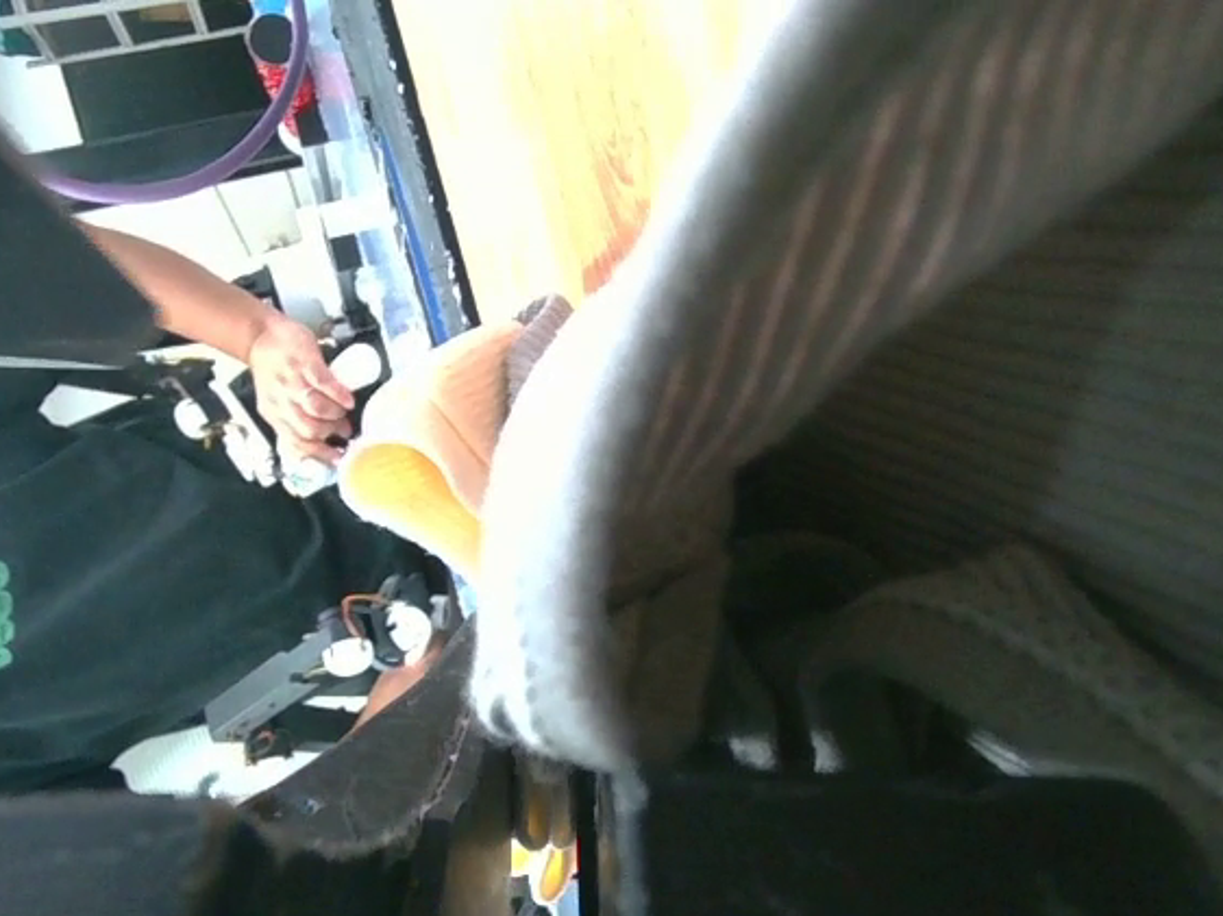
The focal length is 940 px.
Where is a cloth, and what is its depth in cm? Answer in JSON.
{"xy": [57, 577], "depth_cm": 86.9}
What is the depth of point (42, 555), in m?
0.871
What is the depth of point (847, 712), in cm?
8.2
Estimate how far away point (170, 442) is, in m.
0.949
